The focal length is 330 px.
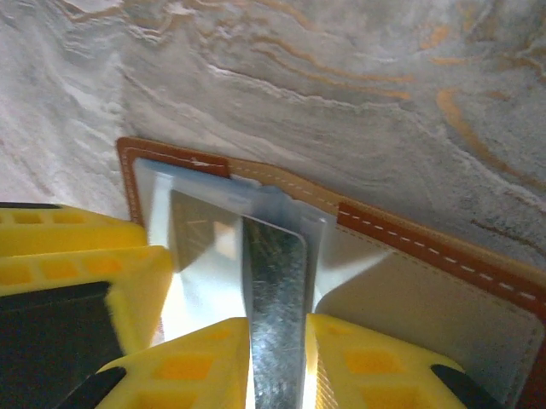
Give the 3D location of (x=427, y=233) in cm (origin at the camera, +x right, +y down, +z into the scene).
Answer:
(3.0, 0.6, 6.6)

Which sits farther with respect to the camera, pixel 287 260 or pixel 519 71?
pixel 287 260

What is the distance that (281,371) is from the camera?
0.348ft

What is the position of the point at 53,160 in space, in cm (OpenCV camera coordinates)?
(-12.1, -2.4, 18.1)

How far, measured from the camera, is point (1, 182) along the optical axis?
24.2cm

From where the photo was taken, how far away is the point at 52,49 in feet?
0.466

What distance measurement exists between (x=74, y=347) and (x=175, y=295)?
45mm

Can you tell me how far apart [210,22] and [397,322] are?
0.300 feet

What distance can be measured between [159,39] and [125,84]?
0.027m

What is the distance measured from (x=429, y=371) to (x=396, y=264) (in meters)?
0.020

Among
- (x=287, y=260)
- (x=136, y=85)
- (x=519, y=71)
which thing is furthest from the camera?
(x=136, y=85)

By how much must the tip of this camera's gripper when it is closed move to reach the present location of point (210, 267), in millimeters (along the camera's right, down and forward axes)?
(-21, -16, 12)

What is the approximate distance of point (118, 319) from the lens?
95mm

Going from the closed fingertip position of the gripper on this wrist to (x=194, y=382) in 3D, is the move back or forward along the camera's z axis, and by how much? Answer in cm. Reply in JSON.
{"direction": "back", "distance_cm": 3.4}

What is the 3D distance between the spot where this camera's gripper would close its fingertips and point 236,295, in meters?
0.017

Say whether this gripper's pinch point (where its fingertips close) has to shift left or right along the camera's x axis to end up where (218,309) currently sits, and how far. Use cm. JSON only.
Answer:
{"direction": "left", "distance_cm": 2.0}

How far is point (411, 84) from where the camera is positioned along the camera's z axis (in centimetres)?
7.1

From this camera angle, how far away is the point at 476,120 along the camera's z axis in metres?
0.067

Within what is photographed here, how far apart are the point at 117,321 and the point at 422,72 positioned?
0.101 metres

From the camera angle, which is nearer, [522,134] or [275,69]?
[522,134]

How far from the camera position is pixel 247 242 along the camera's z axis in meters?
0.090

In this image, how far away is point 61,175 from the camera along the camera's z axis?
0.182m

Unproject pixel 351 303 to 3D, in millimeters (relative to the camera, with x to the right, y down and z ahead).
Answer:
(18, 23, 76)

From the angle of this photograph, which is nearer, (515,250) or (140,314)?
(515,250)

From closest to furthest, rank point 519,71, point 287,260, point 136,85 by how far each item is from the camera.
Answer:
point 519,71
point 287,260
point 136,85

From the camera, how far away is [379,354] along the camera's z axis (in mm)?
71

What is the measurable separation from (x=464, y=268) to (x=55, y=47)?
0.170 meters
